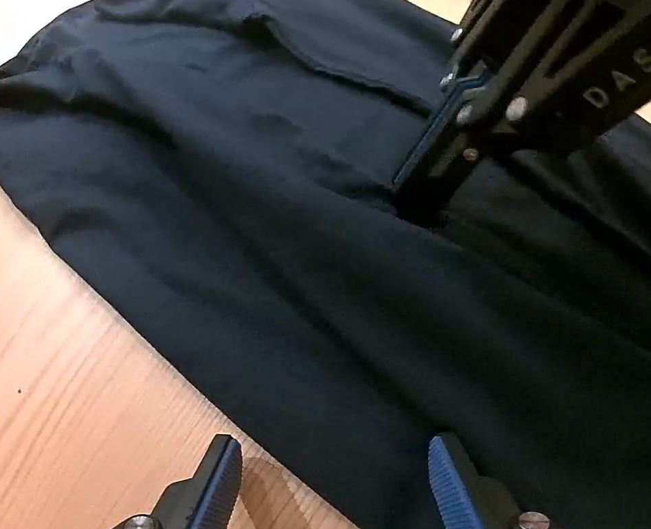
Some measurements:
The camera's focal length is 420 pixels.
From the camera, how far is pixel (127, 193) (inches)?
About 7.0 in

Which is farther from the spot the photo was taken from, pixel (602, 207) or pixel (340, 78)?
Pixel (340, 78)

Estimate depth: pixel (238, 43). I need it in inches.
About 8.7 in

